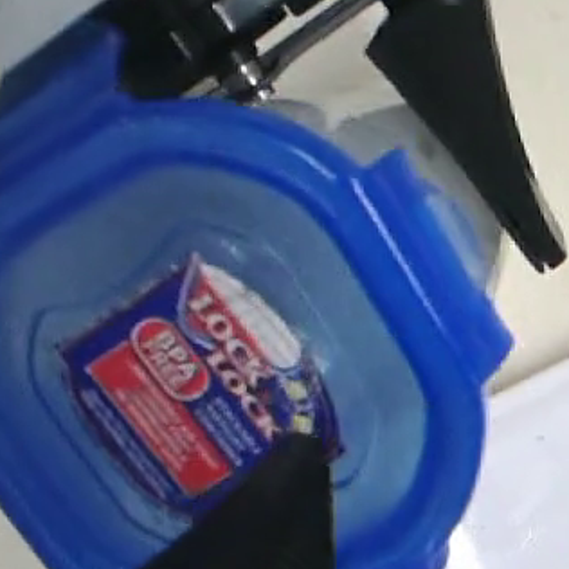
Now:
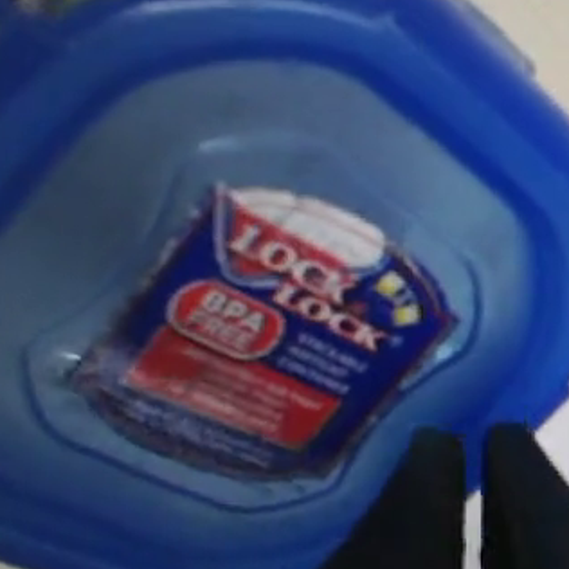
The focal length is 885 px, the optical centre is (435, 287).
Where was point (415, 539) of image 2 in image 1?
on the gripper
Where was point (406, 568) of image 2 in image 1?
on the gripper
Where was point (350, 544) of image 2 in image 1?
on the gripper
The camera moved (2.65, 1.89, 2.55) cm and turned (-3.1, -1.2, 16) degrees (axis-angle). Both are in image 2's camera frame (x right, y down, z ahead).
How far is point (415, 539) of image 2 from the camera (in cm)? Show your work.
Same point in image 1: it moves with the camera, so can't triangulate
Depth: about 8.5 cm
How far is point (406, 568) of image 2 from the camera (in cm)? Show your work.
Same point in image 1: it moves with the camera, so can't triangulate
Depth: about 8.0 cm
